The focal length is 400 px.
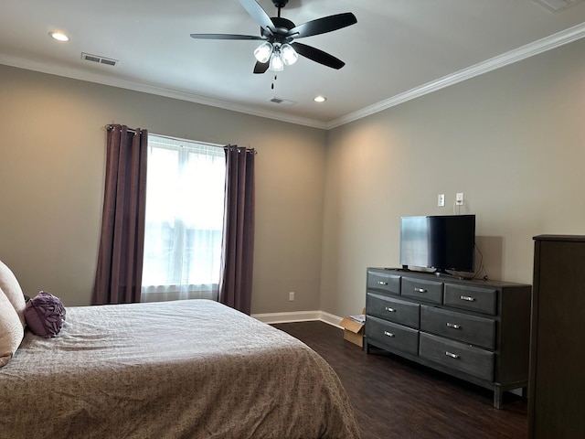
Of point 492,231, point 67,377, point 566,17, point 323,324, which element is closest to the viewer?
point 67,377

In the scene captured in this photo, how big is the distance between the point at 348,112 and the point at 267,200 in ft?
5.28

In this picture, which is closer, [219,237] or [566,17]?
[566,17]

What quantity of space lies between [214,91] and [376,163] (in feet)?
7.05

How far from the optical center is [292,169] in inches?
222

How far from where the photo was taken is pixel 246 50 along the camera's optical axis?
363 cm

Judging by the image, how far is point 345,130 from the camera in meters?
5.58

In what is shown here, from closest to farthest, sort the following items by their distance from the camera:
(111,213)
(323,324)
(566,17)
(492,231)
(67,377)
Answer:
(67,377) < (566,17) < (492,231) < (111,213) < (323,324)

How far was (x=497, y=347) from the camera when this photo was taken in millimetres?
3004

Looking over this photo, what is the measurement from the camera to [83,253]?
4.30 metres

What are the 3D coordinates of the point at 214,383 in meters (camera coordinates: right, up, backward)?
(-0.35, -0.74, -1.80)

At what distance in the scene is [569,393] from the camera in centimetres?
163

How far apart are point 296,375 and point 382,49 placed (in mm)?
2842

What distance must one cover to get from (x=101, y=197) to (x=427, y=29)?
3.61m

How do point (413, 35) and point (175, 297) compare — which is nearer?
point (413, 35)

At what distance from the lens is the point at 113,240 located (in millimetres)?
4355

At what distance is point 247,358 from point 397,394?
176cm

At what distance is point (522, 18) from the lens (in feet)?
9.66

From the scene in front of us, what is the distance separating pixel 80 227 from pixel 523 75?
4541 mm

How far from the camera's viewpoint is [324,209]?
5883 millimetres

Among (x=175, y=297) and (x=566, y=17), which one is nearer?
(x=566, y=17)

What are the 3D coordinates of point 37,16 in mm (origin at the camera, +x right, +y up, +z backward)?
(-2019, 1613, -3176)

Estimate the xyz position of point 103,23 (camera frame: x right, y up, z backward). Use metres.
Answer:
(-1.53, 1.59, -3.24)
